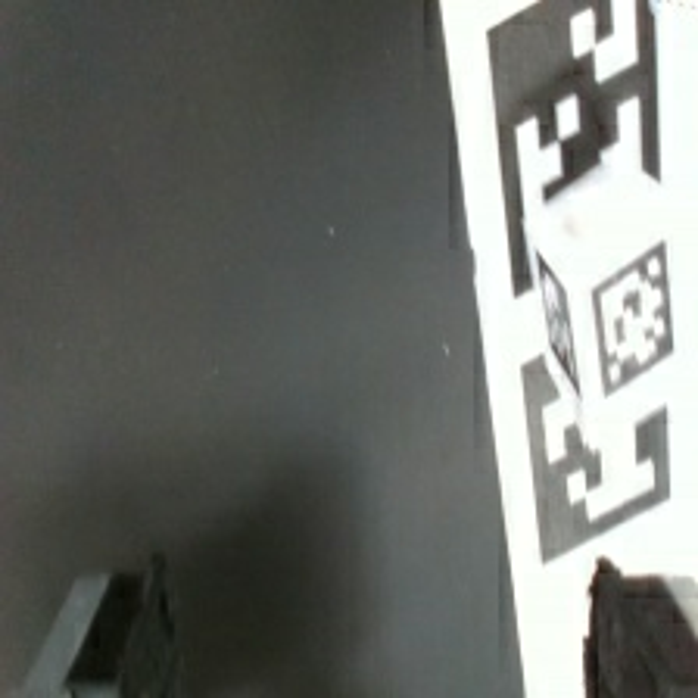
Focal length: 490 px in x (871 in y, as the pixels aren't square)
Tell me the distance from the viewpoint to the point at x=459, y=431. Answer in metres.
0.167 metres from the camera.

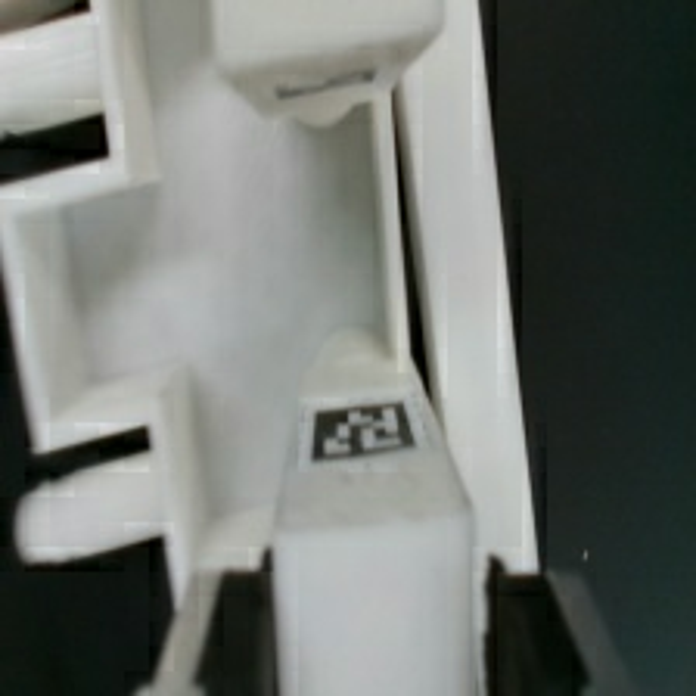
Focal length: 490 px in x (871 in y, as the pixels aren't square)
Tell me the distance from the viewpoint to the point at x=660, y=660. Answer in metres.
0.171 metres from the camera.

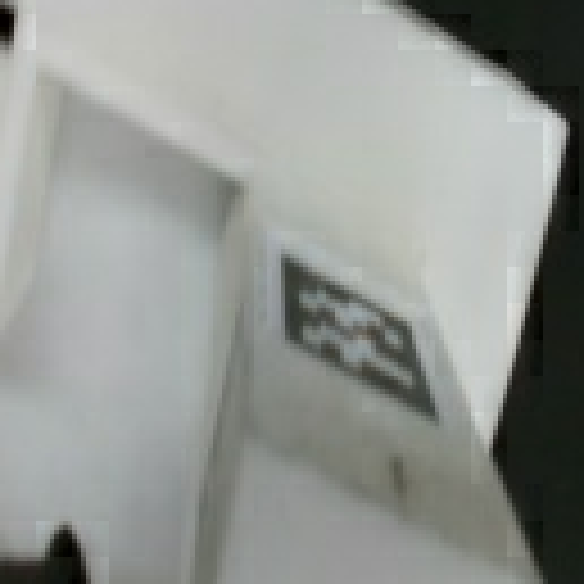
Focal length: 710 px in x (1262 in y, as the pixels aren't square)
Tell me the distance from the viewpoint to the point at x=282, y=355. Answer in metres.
0.082 metres from the camera.

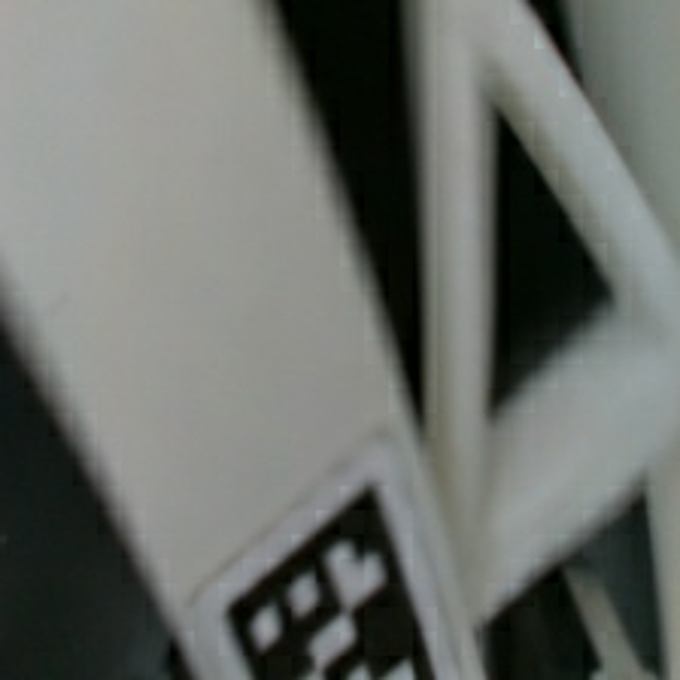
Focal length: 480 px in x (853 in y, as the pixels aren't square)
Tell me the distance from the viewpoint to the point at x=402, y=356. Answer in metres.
0.077 metres from the camera.

